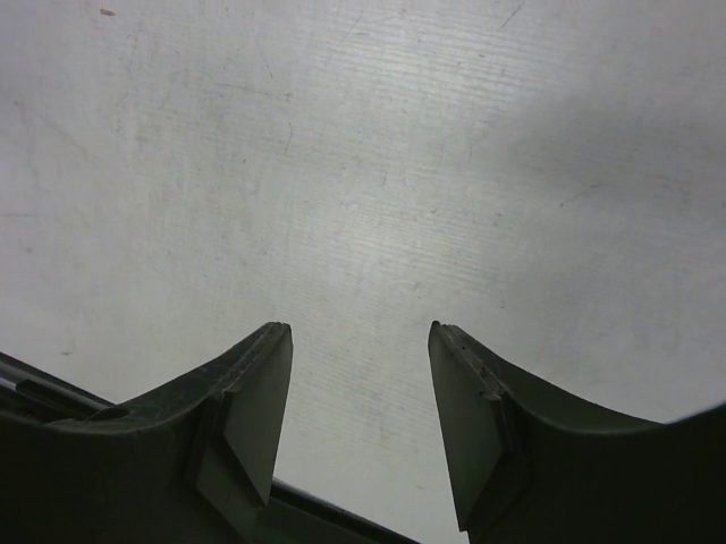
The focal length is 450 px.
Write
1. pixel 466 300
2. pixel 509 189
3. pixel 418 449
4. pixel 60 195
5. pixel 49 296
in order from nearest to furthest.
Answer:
pixel 509 189 → pixel 466 300 → pixel 418 449 → pixel 60 195 → pixel 49 296

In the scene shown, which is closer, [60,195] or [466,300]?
[466,300]

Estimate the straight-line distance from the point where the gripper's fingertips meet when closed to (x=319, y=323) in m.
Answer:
0.178

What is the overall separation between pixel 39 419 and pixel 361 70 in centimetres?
49.5

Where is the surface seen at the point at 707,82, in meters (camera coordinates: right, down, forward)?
(0.162, -0.088, 0.207)

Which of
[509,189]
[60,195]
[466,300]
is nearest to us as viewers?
[509,189]

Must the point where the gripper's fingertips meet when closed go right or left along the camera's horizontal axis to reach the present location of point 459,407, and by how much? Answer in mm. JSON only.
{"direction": "right", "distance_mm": 27}

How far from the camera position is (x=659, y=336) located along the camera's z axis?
249 mm

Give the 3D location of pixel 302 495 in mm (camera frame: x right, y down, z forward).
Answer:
(-51, 198, 390)

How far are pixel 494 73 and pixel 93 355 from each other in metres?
0.422

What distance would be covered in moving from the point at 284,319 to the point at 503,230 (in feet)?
0.554

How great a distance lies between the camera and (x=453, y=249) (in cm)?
27.3

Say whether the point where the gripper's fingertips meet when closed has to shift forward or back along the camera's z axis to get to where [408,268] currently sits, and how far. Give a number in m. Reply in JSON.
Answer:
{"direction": "forward", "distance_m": 0.138}

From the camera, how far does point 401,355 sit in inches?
12.18

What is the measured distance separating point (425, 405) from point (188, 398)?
257 millimetres

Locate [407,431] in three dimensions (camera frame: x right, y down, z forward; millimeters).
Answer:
(35, 119, 328)

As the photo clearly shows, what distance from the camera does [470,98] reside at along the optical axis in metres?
0.243

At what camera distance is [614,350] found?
0.260 meters

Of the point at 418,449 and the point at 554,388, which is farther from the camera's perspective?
the point at 418,449

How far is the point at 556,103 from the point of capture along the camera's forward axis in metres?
0.230

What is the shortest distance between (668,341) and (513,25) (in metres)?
0.192

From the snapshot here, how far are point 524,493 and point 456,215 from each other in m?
0.213

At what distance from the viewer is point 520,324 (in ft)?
0.899

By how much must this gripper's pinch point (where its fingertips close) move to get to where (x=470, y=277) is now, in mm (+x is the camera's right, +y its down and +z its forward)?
(70, -15, 126)

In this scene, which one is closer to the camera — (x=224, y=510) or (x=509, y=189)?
(x=224, y=510)

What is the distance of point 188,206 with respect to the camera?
33.0cm

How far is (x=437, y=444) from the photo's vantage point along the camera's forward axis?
1.059 ft
